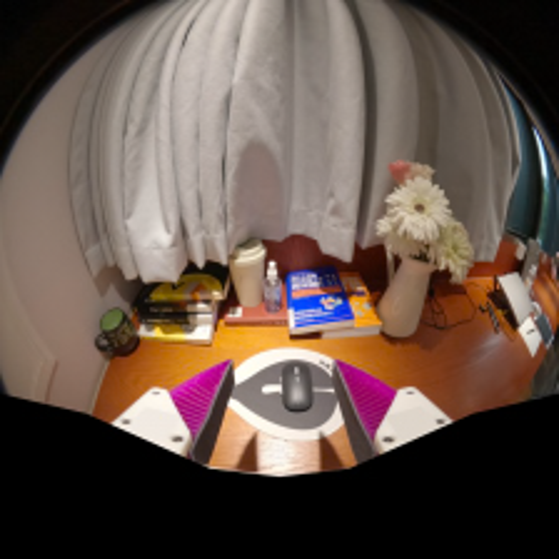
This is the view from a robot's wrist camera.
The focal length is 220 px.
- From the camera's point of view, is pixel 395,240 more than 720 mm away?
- no
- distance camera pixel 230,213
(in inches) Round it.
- about 15 in
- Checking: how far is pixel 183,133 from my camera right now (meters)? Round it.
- about 0.26 m
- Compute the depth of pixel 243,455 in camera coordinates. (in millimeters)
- about 280 mm
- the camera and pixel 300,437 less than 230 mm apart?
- no
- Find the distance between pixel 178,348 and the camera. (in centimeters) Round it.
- about 47 cm
